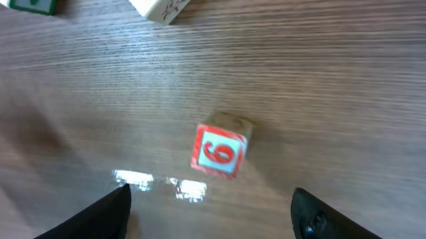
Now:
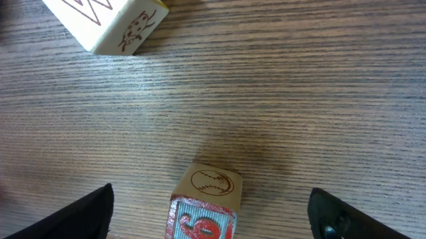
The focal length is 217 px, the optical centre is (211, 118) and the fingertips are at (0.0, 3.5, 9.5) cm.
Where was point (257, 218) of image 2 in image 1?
[263, 159]
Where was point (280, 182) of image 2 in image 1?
[282, 128]
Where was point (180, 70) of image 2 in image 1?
[205, 36]
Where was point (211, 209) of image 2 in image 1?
[227, 136]
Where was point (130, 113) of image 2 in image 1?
[165, 71]
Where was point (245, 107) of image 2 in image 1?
[256, 65]
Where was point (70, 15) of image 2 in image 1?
out of view
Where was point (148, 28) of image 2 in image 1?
[183, 2]
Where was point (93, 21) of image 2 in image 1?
out of view
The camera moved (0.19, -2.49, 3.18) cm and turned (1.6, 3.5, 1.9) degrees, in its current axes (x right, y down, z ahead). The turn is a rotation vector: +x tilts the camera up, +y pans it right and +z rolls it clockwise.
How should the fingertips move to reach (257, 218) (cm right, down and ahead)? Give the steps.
Match in image 1: (263, 159)
Lens distortion: small
Corrected for the turn = (263, 159) rotated by (-1.6, -3.5, -1.9) degrees = (251, 163)
Parallax in y = 163 - 218 = -55 px
Pixels from centre = 163 - 118 = 45 px
Depth = (focal length · move down - pixels from centre · move ahead) / parallax = (217 · (-2.49) - 45 · 3.18) / (-55) = (-540.33 - 143.1) / (-55) = -683.43 / (-55) = 12.4 cm
Right of the camera = (x - centre x) · depth / focal length = (257 - 211) · 12.4 / 217 = 2.6 cm
Down from the camera = (y - centre y) · depth / focal length = (218 - 118) · 12.4 / 217 = 5.7 cm
Offset = (right, down, depth) - fingertips = (2.6, 5.7, 12.4) - (0.0, 3.5, 9.5) = (2.6, 2.2, 2.9) cm
Between the fingers? no
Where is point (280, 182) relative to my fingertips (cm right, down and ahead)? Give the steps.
Match in image 1: (282, 128)
Lens distortion: small
Corrected for the turn = (282, 128) rotated by (-1.6, -3.5, -1.9) degrees = (268, 132)
Parallax in y = 132 - 182 = -50 px
Pixels from centre = 132 - 118 = 14 px
Depth = (focal length · move down - pixels from centre · move ahead) / parallax = (217 · (-2.49) - 14 · 3.18) / (-50) = (-540.33 - 44.52) / (-50) = -584.85 / (-50) = 11.7 cm
Right of the camera = (x - centre x) · depth / focal length = (280 - 211) · 11.7 / 217 = 3.7 cm
Down from the camera = (y - centre y) · depth / focal length = (182 - 118) · 11.7 / 217 = 3.5 cm
Offset = (right, down, depth) - fingertips = (3.7, 3.5, 11.7) - (0.0, 3.5, 9.5) = (3.7, 0.0, 2.2) cm
Between the fingers? no
